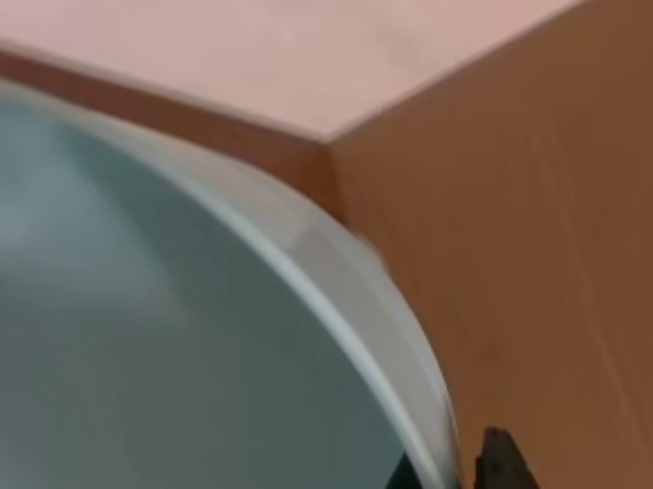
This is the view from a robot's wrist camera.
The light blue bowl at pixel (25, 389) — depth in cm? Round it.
Roughly 15 cm.
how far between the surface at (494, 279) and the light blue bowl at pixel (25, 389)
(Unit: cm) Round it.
Roughly 42 cm.
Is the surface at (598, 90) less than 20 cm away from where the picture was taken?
No.
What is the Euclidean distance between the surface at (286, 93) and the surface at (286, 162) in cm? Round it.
Roughly 6 cm.
